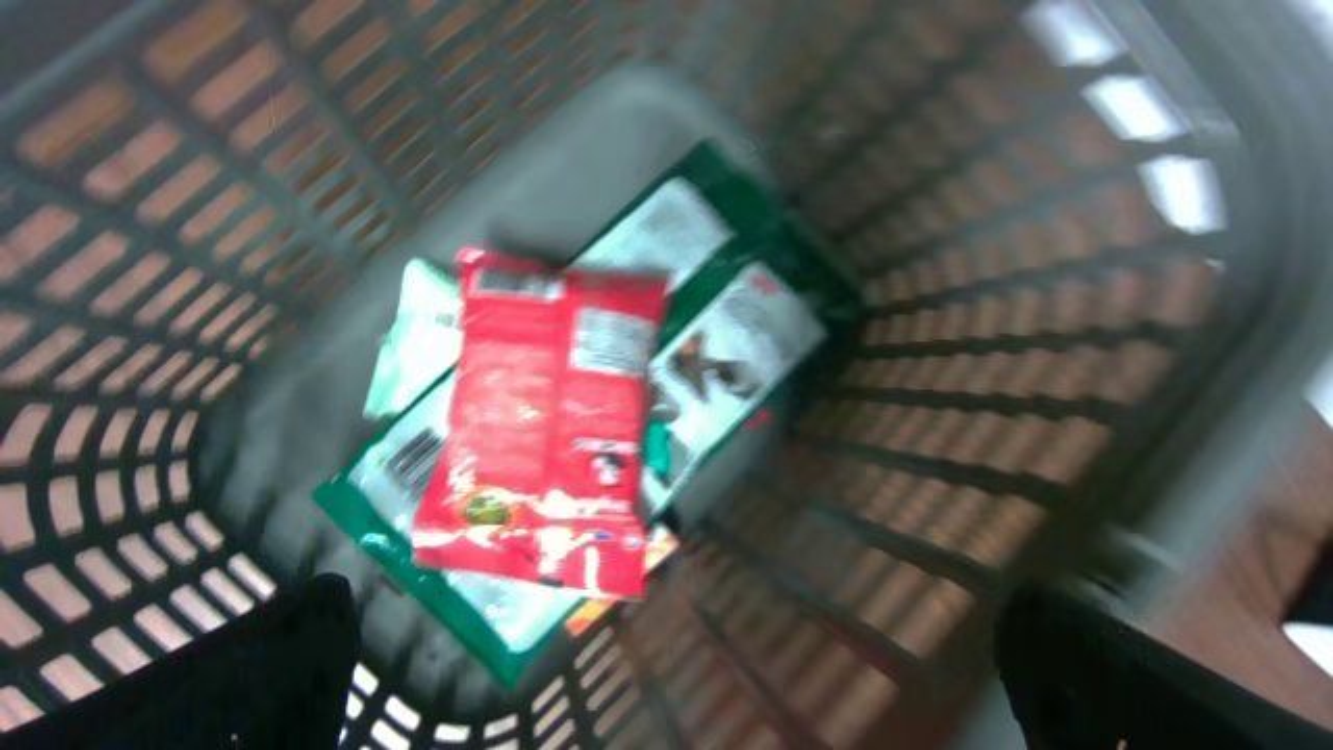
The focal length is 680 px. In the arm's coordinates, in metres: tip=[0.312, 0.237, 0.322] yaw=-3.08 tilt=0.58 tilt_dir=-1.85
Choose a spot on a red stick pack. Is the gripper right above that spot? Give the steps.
Red stick pack: pixel (525, 513)
Spot straight below the gripper: (562, 486)
Error right in the image ~ -0.017 m
Error up in the image ~ -0.013 m
Image right, in the arm's axes = (cos(yaw), sin(yaw)) = (cos(-3.08), sin(-3.08)) = (-0.998, -0.062)
Image up, in the arm's axes = (-sin(yaw), cos(yaw)) = (0.062, -0.998)
Move = error right * image right + error up * image up = -0.017 * (-0.998, -0.062) + (-0.013) * (0.062, -0.998) = (0.016, 0.014) m
Goal = tip + move = (0.312, 0.237) + (0.016, 0.014) = (0.328, 0.251) m
Distance to move = sqrt(0.016**2 + 0.014**2) = 0.021 m
Lined up (within 0.02 m)? 0.021 >= 0.02, so no
